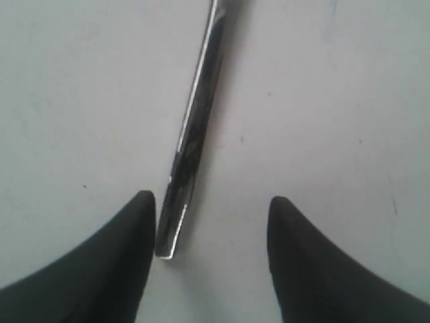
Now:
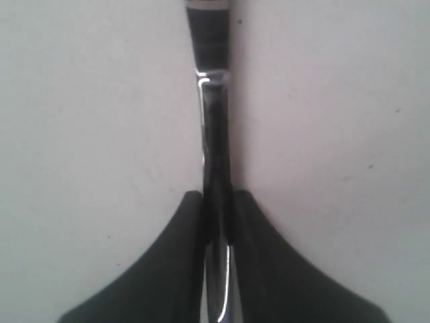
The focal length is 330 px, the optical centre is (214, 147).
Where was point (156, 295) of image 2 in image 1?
on the gripper
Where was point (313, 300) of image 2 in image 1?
on the gripper
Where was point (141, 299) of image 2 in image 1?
on the gripper
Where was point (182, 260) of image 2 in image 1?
on the gripper
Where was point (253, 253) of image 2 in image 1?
on the gripper
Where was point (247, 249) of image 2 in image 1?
on the gripper
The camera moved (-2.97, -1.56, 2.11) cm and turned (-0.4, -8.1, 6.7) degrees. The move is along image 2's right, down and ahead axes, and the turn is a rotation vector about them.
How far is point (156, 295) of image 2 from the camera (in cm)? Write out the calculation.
Match in image 1: it moves with the camera, so can't triangulate
Estimated depth ~ 6.7 cm
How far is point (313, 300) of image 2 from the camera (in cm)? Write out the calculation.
Match in image 1: it moves with the camera, so can't triangulate
Estimated depth ~ 6.9 cm
